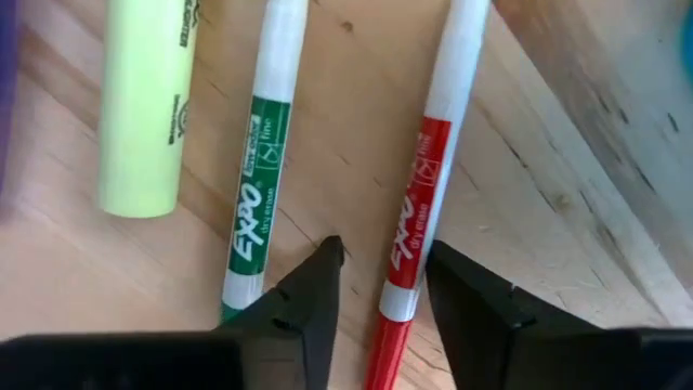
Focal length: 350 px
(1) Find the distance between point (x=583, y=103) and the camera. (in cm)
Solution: 8
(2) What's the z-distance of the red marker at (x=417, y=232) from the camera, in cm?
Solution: 9
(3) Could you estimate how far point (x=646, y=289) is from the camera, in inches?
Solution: 4
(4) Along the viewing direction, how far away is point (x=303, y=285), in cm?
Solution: 8
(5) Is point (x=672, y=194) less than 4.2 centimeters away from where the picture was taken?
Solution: nope
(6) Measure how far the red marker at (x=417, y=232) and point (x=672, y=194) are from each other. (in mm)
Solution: 69
